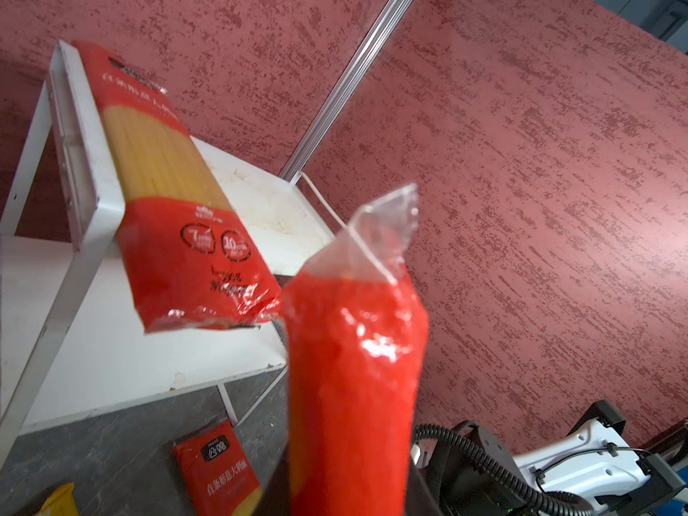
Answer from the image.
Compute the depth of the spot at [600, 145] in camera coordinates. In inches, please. 23.0in
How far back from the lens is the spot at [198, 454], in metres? 0.398m
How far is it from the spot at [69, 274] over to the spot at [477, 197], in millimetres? 712mm
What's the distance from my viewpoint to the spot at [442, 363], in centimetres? 73.6cm
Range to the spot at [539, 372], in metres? 0.654m
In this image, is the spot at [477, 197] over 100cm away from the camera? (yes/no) No
